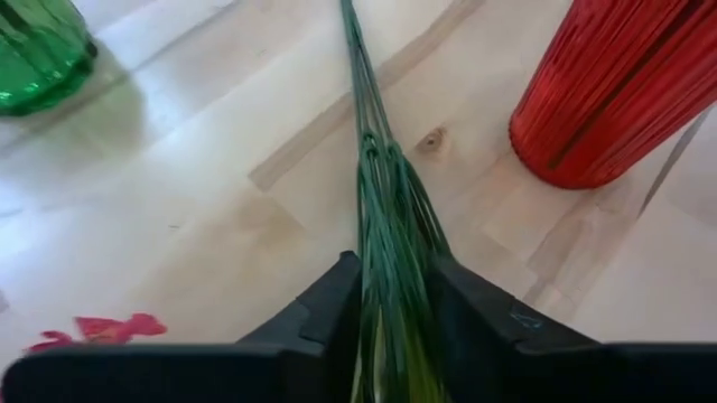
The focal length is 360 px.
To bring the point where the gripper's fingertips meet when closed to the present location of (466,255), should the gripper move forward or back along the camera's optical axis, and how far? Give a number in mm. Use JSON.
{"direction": "forward", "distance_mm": 28}

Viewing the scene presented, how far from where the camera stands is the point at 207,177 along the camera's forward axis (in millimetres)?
155

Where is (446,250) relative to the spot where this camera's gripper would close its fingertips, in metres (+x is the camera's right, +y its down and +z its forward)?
(0.022, -0.002, 0.028)

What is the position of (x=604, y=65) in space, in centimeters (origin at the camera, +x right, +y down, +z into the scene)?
(7.1, -4.1, 10.5)

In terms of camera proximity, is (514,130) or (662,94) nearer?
(662,94)

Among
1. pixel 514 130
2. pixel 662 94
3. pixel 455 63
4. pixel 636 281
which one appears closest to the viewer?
pixel 662 94

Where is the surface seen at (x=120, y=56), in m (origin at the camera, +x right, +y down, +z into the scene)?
(-0.126, -0.078, 0.188)

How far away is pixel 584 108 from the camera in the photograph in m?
0.118

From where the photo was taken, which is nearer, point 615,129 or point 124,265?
point 615,129

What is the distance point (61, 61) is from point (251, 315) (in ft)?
0.497

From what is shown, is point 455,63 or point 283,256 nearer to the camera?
point 283,256

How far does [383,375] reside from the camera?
0.396ft

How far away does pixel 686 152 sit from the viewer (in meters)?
0.156

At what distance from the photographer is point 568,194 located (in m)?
0.149

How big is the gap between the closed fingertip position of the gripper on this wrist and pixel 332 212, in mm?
46

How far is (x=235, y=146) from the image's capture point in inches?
6.37

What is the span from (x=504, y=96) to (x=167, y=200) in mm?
158

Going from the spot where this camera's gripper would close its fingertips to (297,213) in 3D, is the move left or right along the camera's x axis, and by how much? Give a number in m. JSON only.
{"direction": "left", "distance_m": 0.036}

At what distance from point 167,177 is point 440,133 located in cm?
12.1

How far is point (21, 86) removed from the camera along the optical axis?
16.0 centimetres

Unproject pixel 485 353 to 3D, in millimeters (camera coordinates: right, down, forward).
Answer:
(23, 27, 67)

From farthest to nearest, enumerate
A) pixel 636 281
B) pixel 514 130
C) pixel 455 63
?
pixel 455 63, pixel 514 130, pixel 636 281

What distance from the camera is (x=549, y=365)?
48 mm

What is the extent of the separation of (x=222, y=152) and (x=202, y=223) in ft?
0.112

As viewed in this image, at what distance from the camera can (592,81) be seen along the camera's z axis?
11.1 cm

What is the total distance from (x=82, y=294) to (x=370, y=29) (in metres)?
0.178

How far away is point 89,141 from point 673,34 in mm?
216
